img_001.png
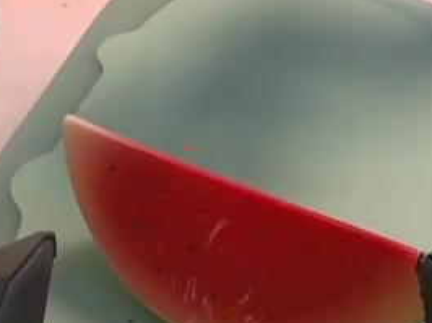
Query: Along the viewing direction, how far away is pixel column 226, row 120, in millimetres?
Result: 296 millimetres
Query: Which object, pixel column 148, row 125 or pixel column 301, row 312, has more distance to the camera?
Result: pixel column 148, row 125
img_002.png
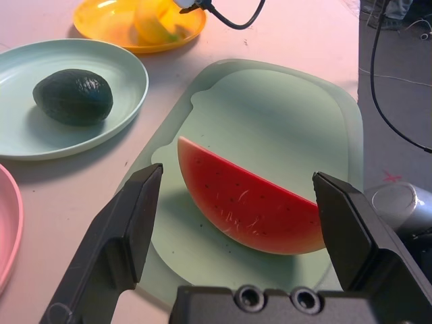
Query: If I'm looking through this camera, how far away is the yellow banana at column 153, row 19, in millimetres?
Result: 377 millimetres
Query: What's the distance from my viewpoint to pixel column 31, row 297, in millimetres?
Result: 173 millimetres
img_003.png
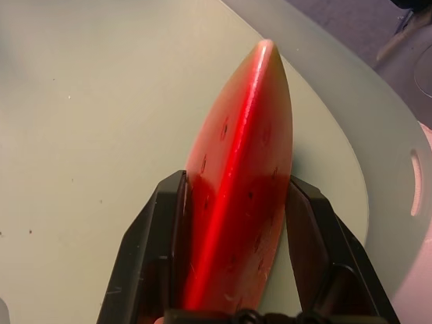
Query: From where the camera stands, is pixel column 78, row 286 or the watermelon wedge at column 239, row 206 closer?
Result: the watermelon wedge at column 239, row 206
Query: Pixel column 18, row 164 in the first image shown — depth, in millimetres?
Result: 266 millimetres
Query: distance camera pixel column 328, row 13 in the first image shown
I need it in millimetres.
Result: 366 millimetres
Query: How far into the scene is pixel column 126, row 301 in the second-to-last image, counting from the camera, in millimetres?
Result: 176 millimetres
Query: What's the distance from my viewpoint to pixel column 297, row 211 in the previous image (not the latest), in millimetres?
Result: 152 millimetres
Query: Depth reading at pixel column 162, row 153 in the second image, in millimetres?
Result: 254 millimetres
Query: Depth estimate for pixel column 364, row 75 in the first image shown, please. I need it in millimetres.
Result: 325 millimetres
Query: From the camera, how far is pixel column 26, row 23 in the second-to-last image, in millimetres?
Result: 392 millimetres
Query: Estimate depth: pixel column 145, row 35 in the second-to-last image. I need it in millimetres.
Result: 374 millimetres
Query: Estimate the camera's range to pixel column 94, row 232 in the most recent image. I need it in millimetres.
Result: 141 millimetres
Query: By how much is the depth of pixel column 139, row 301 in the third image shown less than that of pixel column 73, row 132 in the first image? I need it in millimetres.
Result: 118 millimetres
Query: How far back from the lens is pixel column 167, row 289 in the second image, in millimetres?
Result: 177 millimetres
